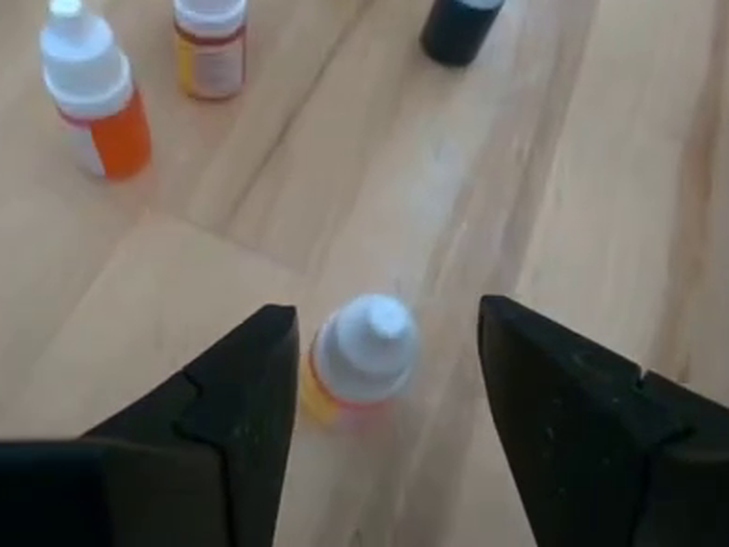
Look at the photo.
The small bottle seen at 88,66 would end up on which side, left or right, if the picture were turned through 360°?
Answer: Left.
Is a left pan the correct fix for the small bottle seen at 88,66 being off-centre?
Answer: Yes.
